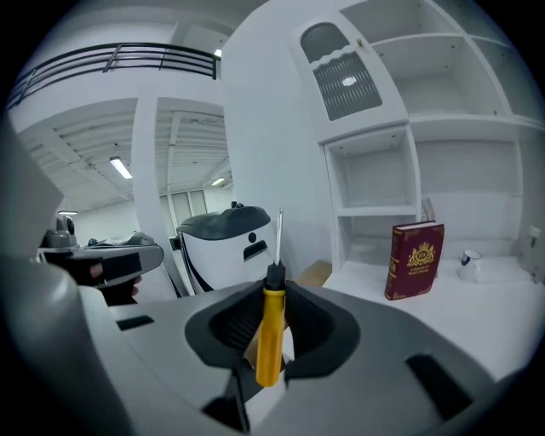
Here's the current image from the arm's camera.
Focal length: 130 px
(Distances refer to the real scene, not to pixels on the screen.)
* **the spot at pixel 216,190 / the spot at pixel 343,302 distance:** 707 cm
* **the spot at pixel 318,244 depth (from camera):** 81 cm
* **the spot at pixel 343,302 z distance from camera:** 6 cm
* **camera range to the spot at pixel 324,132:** 38 cm
